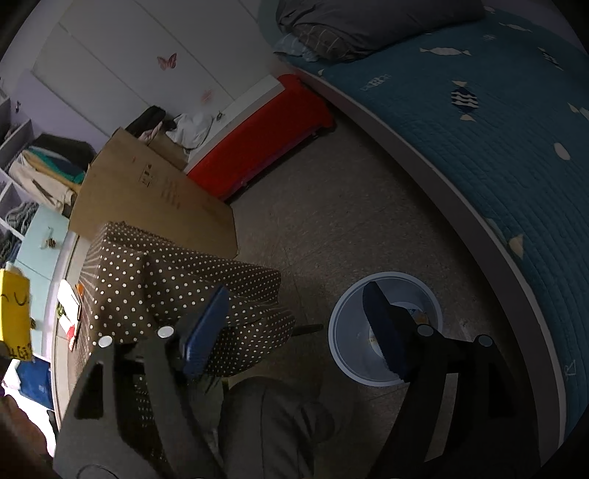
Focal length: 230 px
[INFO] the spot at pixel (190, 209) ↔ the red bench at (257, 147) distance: 18.2 in
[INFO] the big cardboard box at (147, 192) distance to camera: 30.2 in
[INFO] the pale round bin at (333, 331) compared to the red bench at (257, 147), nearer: The pale round bin
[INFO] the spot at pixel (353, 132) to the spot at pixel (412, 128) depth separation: 27.7 in
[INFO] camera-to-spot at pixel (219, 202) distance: 49.1 in
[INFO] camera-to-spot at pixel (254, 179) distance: 53.1 in
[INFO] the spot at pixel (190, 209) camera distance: 38.8 in
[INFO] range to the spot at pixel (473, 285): 20.4 in
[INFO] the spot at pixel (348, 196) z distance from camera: 36.8 in
